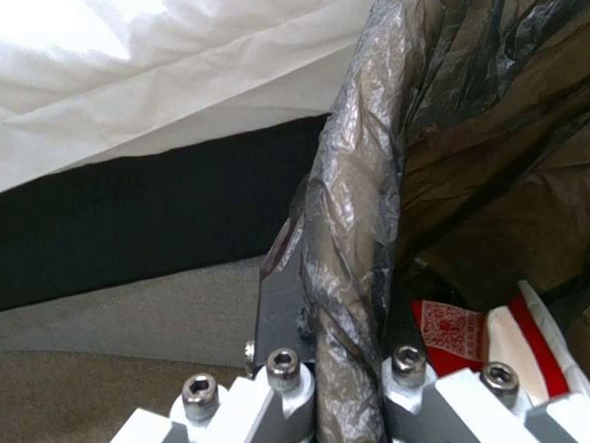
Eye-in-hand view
Q: In this photo, does pixel [164, 164] lie less than 20 centimetres from the point the shot was taken from? (Y/N)
A: N
Q: How far does pixel [88, 307] lie from the point of view of this shot (centimetres)? Just the number.
A: 57.5
Q: If I'm looking through this camera, how far away is pixel [207, 191] (centimetres)? Just the number.
A: 42.3
